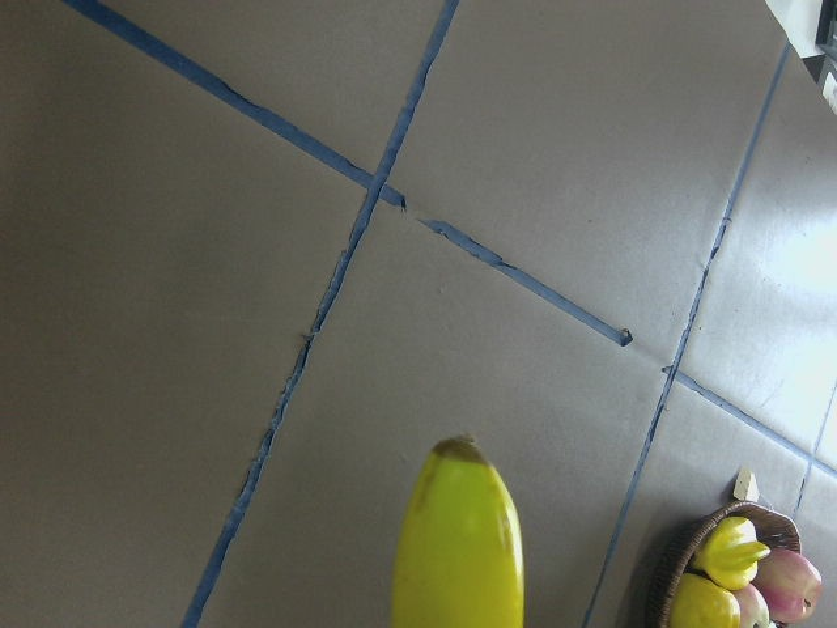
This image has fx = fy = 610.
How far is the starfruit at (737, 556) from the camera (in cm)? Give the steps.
True size ≈ 6.3 cm
Edges: (710, 535), (756, 572)
Size in pixels = sqrt((756 - 710)^2 + (572 - 535)^2) = 59 px
Depth = focal length * true size / size in pixels = 610 * 6.3 / 59 = 65.1 cm
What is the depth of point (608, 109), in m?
0.518
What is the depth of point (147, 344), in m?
0.331
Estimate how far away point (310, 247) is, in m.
0.378
